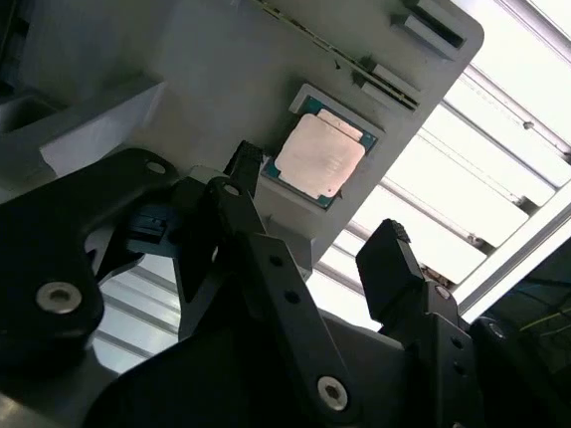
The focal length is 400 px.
- closest to cam between the surface at [545, 272] and the surface at [138, 326]?
- the surface at [138, 326]
- How far is the surface at [50, 19] from where the picture was taken?
- approx. 214 mm
- Estimate the camera's range to the surface at [190, 299].
- approx. 103 mm
- Tell me the distance from the viewpoint to the surface at [436, 342].
- approx. 90 mm
- Please give distance of the surface at [472, 378] from the surface at [138, 326].
- approx. 295 mm
